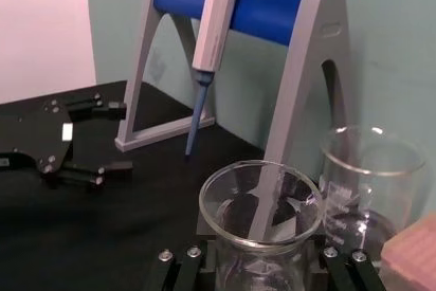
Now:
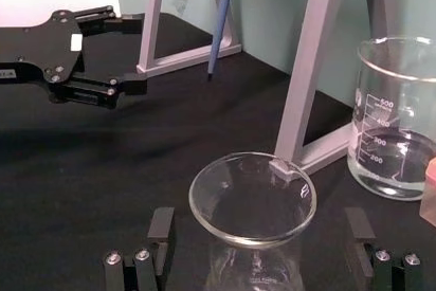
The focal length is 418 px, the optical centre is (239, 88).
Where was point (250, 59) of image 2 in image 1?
[223, 133]
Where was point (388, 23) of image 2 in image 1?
[347, 115]
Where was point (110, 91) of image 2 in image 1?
[98, 180]
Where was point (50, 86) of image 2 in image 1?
[42, 175]
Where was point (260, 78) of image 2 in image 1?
[233, 153]
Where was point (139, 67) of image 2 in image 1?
[117, 140]
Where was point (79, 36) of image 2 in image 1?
[70, 125]
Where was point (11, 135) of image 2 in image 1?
out of view
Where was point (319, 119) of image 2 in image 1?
hidden
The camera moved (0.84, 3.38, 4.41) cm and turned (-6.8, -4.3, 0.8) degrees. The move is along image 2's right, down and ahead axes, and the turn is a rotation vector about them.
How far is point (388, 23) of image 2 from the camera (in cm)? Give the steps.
Same point in image 1: (347, 115)
Lens distortion: small
Corrected for the turn = (347, 115) rotated by (6.8, 4.3, -0.8) degrees = (381, 64)
Disparity in y = 64 − 23 = 41 px
Pixels from centre = 64 − 88 = -24 px
Depth = (focal length × move down − pixels from centre × move ahead) / disparity = (418 × 3.38 − (-24) × 4.41) / 41 = (1412.84 − (-105.84)) / 41 = 1518.68 / 41 = 37.0 cm
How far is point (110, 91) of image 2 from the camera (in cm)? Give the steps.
Same point in image 1: (98, 180)
Lens distortion: small
Corrected for the turn = (98, 180) rotated by (6.8, 4.3, -0.8) degrees = (135, 129)
Disparity in y = 129 − 91 = 38 px
Pixels from centre = 129 − 88 = 41 px
Depth = (focal length × move down − pixels from centre × move ahead) / disparity = (418 × 3.38 − 41 × 4.41) / 38 = (1412.84 − 180.81) / 38 = 1232.03 / 38 = 32.4 cm
